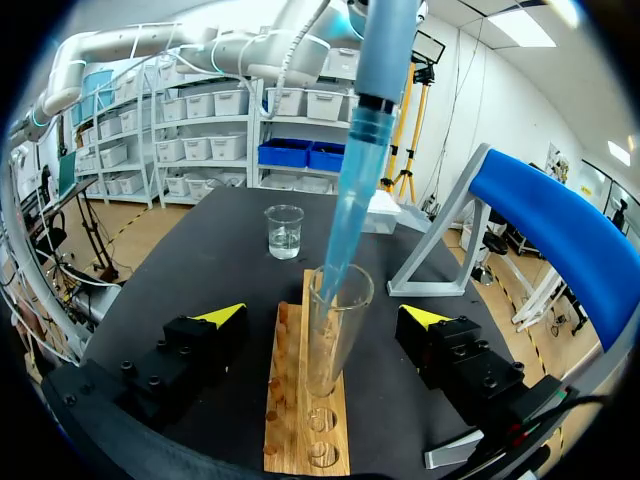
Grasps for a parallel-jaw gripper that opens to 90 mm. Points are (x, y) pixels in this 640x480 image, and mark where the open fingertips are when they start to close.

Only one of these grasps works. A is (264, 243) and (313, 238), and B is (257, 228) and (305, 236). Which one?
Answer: B

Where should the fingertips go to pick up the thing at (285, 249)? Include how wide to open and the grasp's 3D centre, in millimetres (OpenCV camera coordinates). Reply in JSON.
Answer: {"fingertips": [[259, 227], [308, 228]], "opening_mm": 88, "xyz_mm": [-72, -11, 374]}

